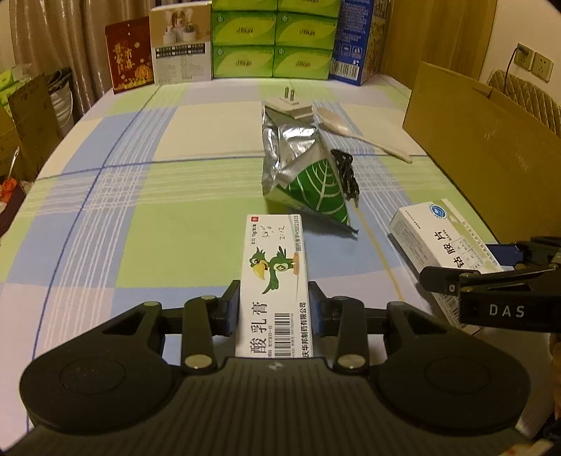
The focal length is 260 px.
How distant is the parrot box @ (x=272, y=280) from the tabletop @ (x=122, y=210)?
18.0 centimetres

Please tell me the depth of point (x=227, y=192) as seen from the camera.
25.9 centimetres

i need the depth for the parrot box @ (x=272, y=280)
14.5 centimetres

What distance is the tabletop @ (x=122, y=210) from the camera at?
23.1 centimetres

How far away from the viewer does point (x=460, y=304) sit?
11.3 centimetres

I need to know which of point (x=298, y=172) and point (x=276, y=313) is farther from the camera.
Point (x=298, y=172)

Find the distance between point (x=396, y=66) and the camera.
65.5 centimetres

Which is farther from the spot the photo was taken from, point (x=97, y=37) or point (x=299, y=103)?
Point (x=97, y=37)

